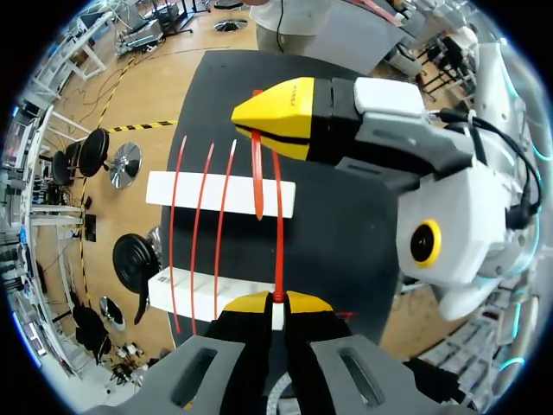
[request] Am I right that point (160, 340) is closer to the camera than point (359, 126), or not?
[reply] No.
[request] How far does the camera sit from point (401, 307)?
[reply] Point (401, 307) sits about 53.8 inches away.
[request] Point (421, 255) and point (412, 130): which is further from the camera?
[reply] Point (421, 255) is the farther one.
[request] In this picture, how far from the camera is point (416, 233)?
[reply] Roughly 3.4 inches.
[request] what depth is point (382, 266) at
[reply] Roughly 18.4 inches.
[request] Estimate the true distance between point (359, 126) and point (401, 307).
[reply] Close to 79.0 inches.
